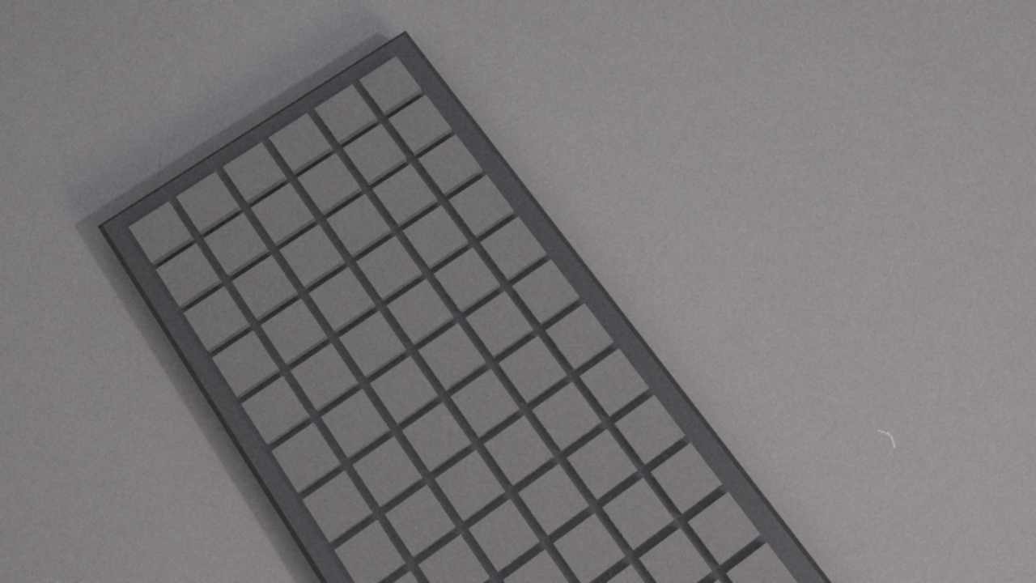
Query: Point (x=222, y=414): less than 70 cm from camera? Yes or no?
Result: yes
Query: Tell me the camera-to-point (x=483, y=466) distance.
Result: 34 cm
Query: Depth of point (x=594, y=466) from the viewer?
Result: 34 cm
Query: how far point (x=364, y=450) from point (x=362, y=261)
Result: 6 cm
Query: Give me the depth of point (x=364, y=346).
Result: 35 cm
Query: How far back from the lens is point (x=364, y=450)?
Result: 35 cm
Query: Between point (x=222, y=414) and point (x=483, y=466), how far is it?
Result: 9 cm
